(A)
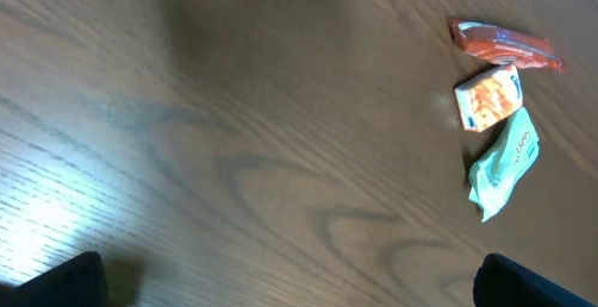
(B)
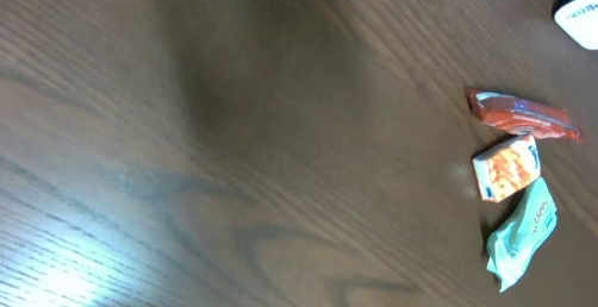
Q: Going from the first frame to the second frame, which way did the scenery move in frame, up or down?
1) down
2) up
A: 1
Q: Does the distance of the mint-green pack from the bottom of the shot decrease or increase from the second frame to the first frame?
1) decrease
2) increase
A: 2
